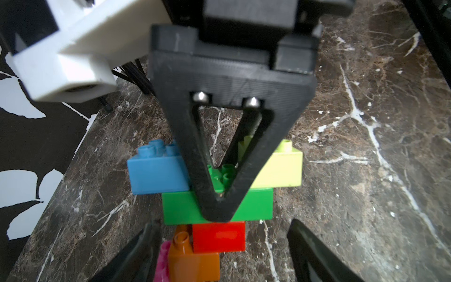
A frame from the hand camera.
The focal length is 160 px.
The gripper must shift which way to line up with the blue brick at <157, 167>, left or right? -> To grasp the blue brick at <157, 167>, the jaws have to slide left.
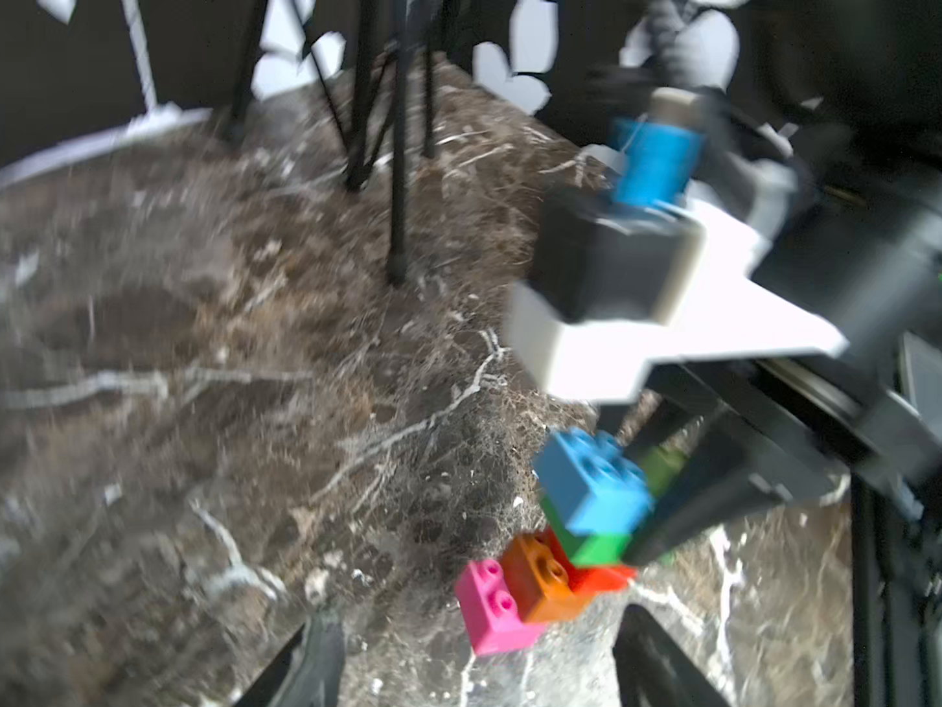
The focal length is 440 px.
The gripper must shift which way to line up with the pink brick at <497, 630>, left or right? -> To grasp the pink brick at <497, 630>, the jaws have to slide right.
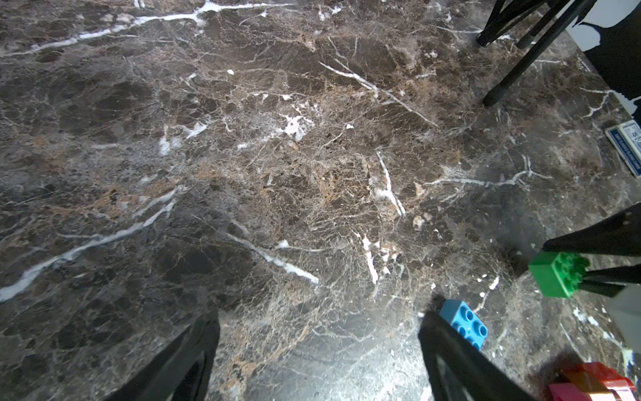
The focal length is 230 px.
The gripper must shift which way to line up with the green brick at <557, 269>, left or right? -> To grasp the green brick at <557, 269>, the jaws have to slide right.
